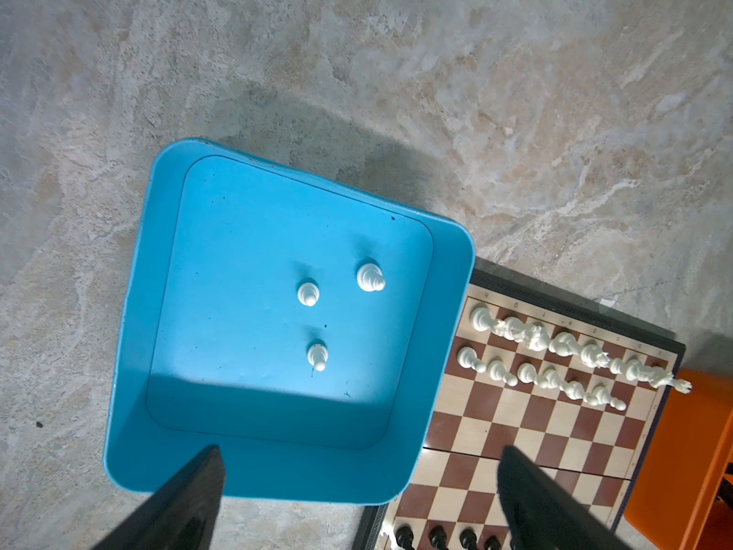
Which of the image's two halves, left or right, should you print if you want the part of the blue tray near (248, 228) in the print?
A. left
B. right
A.
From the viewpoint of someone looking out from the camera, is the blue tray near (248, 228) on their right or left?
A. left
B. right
A.
